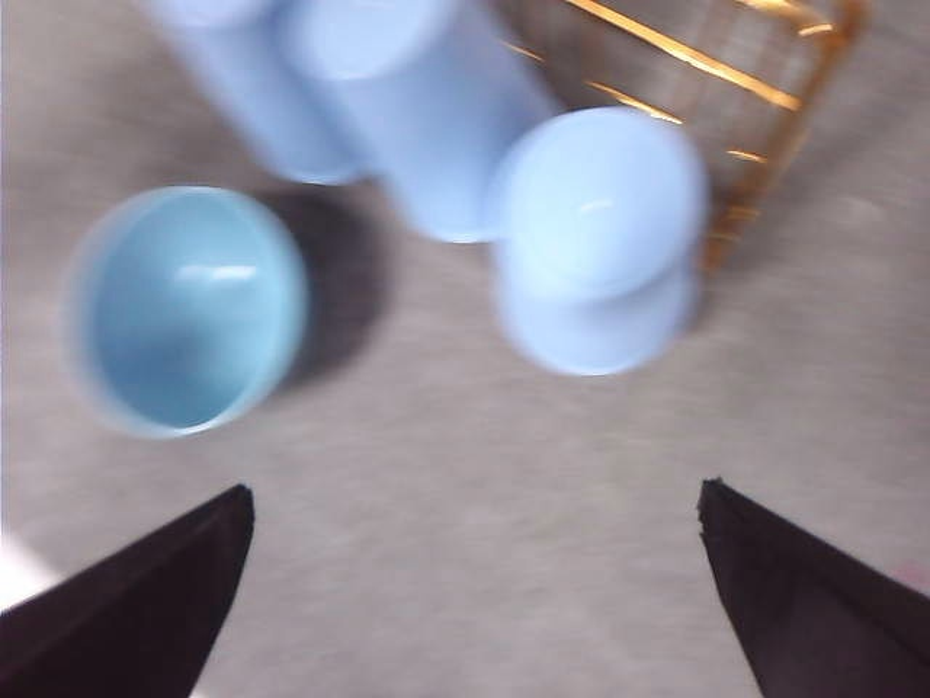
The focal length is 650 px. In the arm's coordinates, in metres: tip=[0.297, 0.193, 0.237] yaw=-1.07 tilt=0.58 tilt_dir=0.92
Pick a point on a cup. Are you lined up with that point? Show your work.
Cup: pixel (438, 98)
Where the gripper would land: (586, 470)
Error right in the picture ≈ -0.034 m
Error up in the picture ≈ 0.127 m
Picture right, in the arm's axes = (cos(yaw), sin(yaw)) = (cos(-1.07), sin(-1.07)) = (0.480, -0.877)
Picture up, in the arm's axes = (-sin(yaw), cos(yaw)) = (0.877, 0.480)
Move = error right · picture right + error up · picture up = -0.034 · (0.480, -0.877) + 0.127 · (0.877, 0.480) = (0.095, 0.091) m
Target = tip + move = (0.297, 0.193) + (0.095, 0.091) = (0.392, 0.284) m
Length of the move = √(0.095² + 0.091²) = 0.132 m
Lined up (within 0.02 m)? 0.132 ≥ 0.02, so no
